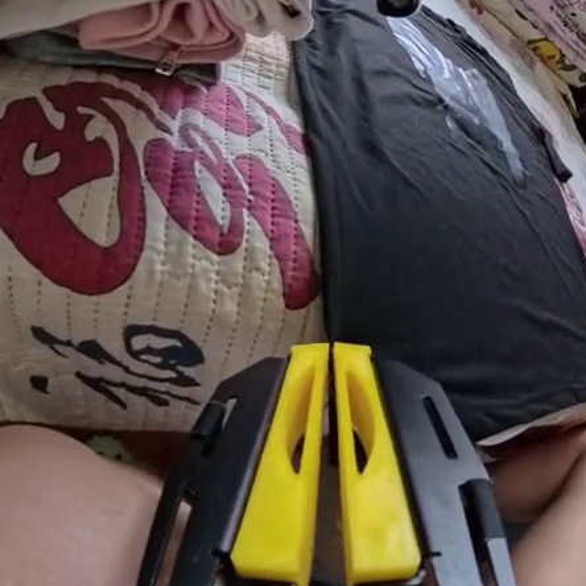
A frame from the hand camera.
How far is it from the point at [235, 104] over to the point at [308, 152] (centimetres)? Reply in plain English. The distance is about 8.2 cm.
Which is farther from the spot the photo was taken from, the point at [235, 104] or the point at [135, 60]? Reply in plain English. the point at [235, 104]
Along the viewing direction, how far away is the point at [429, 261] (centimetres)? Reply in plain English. It's 36.3 cm away.
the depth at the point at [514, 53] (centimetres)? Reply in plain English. Roughly 141.3 cm from the viewpoint.
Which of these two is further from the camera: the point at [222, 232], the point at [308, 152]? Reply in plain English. the point at [308, 152]
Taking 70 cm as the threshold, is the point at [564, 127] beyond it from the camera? yes
